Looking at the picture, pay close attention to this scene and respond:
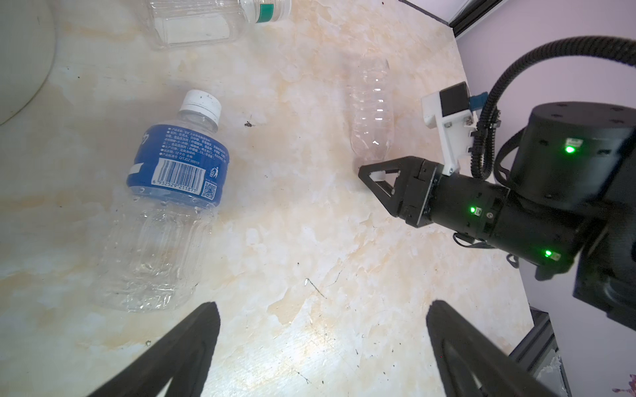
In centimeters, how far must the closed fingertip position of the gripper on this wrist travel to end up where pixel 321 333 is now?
18.5

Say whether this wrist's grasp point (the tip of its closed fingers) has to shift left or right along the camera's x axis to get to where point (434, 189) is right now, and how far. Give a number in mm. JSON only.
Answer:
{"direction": "right", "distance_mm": 121}

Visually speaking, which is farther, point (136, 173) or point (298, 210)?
point (298, 210)

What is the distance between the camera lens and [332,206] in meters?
0.290

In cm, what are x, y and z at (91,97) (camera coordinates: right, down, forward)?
(-19.8, -7.3, 19.0)

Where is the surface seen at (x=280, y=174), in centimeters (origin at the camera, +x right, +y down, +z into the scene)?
(-4.9, -1.6, 26.3)

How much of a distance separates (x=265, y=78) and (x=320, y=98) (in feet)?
0.259

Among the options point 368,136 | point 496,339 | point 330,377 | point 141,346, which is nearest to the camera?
point 141,346

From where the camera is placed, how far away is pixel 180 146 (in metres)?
0.160

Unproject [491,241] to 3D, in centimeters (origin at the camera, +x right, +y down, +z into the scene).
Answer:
(15.9, 4.7, 20.9)

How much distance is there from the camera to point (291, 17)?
32.0 centimetres

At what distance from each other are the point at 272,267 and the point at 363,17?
0.428m

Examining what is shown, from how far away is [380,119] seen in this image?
0.372 m

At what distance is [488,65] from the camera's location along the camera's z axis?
582 mm

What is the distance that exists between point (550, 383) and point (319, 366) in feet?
1.832

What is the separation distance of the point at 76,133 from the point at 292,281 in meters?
0.227

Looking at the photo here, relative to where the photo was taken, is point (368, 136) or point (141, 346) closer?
point (141, 346)

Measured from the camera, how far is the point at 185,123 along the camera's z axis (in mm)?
179

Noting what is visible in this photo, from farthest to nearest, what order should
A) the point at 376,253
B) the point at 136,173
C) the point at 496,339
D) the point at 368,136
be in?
1. the point at 496,339
2. the point at 368,136
3. the point at 376,253
4. the point at 136,173

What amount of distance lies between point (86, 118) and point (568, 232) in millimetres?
399

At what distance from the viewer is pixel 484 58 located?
59.0 centimetres

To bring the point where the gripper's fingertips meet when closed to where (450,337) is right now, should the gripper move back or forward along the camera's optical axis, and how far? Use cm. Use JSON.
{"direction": "back", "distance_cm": 1.7}

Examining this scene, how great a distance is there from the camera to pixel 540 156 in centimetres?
16.2

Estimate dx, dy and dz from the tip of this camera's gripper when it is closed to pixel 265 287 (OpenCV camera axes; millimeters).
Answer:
(-57, 44, 135)

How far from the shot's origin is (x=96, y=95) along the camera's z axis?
19.2 cm

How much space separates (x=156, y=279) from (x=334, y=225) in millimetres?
187
